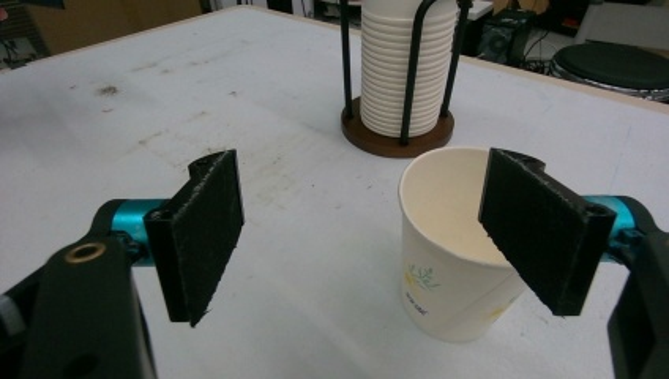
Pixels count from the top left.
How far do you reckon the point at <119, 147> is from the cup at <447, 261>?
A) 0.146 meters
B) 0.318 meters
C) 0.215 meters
B) 0.318 meters
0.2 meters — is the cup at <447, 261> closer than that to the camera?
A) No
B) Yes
B) Yes
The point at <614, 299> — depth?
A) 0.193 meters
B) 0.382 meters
A) 0.193 meters
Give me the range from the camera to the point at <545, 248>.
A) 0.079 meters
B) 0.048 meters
A) 0.079 meters
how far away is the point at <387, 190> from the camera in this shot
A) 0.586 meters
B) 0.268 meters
B) 0.268 meters
